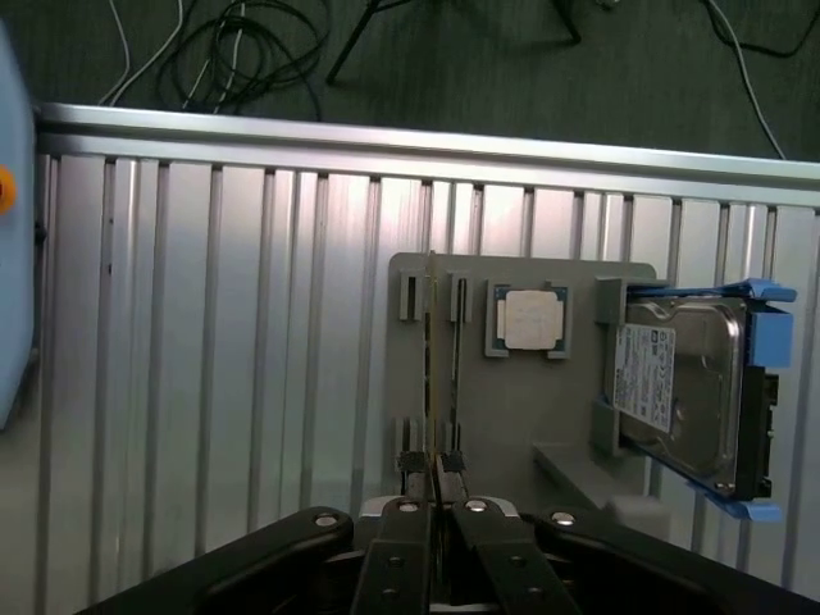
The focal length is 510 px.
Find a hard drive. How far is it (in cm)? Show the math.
Position in the image: (689, 396)
Opposite edges: (688, 476), (698, 297)
Size in pixels = √((698 - 688)² + (476 - 297)²) = 179 px
Real size ≈ 9.9 cm
Distance from the camera = focal length · real size / size in pixels = 510 · 9.9 / 179 = 28.2 cm
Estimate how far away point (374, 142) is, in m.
0.38
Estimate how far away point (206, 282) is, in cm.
38.4
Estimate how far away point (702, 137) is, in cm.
123.8
